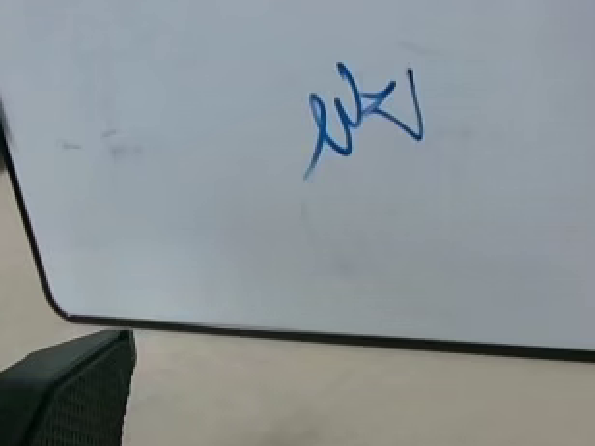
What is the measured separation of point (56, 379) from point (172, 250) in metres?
0.236

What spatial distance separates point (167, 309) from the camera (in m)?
0.323

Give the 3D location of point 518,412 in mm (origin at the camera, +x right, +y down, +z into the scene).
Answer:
(72, 62, 246)

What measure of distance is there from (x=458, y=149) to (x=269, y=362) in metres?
0.111

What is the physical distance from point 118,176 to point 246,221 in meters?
0.059

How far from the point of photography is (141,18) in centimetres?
28.4

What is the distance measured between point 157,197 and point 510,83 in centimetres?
14.4

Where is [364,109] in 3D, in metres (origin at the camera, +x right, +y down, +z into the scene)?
(0.022, -0.038, 0.259)

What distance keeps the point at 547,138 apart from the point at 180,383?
162 mm

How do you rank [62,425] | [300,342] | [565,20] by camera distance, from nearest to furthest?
1. [62,425]
2. [565,20]
3. [300,342]

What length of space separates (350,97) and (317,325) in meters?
0.091

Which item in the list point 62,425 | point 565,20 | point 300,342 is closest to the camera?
point 62,425

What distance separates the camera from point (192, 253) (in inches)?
12.09

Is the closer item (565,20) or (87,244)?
(565,20)

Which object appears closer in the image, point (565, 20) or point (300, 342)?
point (565, 20)

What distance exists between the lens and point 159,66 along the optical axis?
28.7 centimetres

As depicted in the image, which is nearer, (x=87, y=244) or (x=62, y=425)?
(x=62, y=425)

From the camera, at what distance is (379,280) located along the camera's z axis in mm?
280

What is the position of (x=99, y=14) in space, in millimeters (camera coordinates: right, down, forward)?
(-74, -78, 290)

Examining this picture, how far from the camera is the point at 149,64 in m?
0.289

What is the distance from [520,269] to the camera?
254mm

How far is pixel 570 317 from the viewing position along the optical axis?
0.250 metres

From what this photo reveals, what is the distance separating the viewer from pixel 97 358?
0.087 metres
